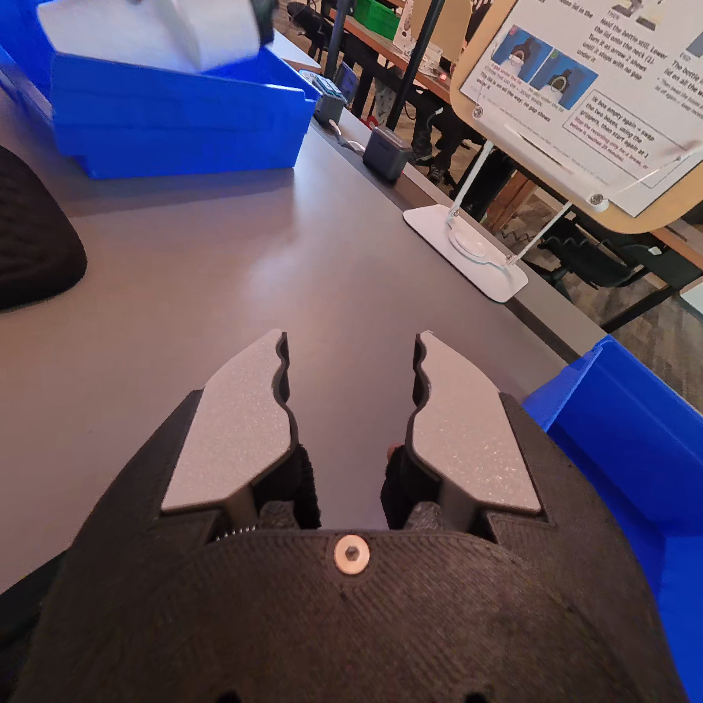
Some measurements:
Of the two, the spot at pixel 390,78 and the spot at pixel 632,336, the one nearest the camera is the spot at pixel 390,78.
The extra depth of the spot at pixel 571,208 over the spot at pixel 210,61 is 107 cm.
The spot at pixel 191,433 has a depth from the camera of 8 cm.
